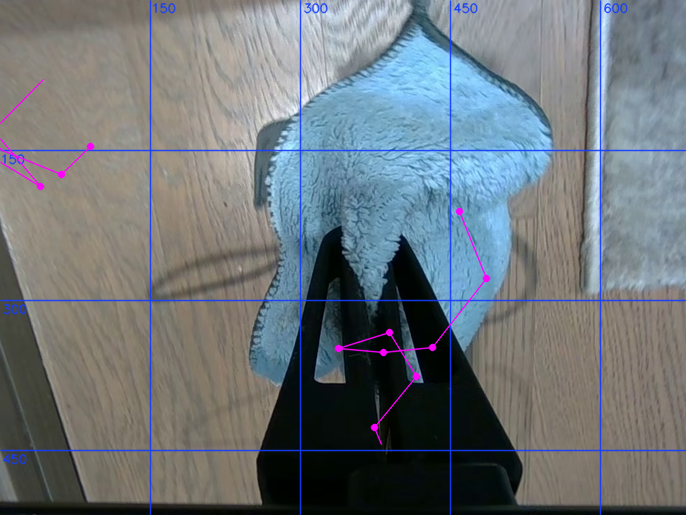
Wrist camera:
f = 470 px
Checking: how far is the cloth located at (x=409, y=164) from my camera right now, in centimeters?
11.8 cm
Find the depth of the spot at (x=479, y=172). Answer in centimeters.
12.5 cm
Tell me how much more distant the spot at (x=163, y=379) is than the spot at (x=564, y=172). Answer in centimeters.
5.7 cm
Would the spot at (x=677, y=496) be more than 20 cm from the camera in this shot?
yep
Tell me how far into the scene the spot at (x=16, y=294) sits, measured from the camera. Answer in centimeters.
32.8 cm
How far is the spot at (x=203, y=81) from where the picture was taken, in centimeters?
28.6 cm
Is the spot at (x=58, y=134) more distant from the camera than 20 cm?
yep
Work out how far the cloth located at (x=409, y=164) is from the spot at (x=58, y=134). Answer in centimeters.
27.8 cm
